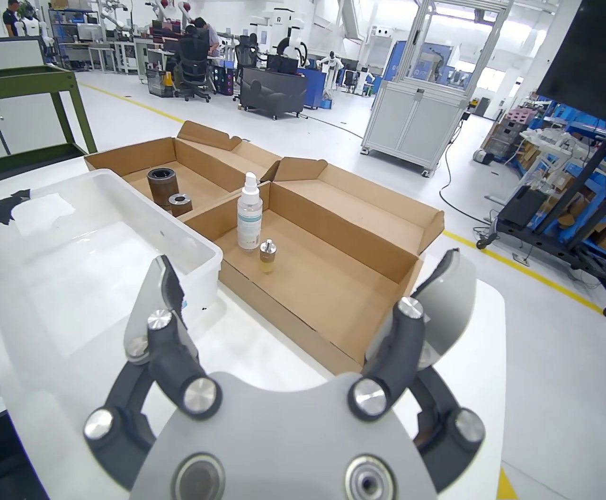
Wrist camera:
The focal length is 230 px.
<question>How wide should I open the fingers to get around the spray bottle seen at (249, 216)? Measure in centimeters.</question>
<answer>The physical width of the spray bottle seen at (249, 216) comes out to 3.9 centimeters.</answer>
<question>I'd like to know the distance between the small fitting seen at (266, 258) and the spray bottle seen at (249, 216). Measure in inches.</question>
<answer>Measured point to point, the small fitting seen at (266, 258) and the spray bottle seen at (249, 216) are 2.9 inches apart.</answer>
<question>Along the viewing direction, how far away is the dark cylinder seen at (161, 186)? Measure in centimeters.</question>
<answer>In this image, the depth of the dark cylinder seen at (161, 186) is roughly 42.4 centimeters.</answer>
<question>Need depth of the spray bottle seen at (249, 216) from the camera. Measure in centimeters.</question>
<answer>The camera is separated from the spray bottle seen at (249, 216) by 35.9 centimeters.</answer>
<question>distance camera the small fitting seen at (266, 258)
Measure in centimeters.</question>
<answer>The estimated depth of the small fitting seen at (266, 258) from the camera is 36.0 centimeters.</answer>
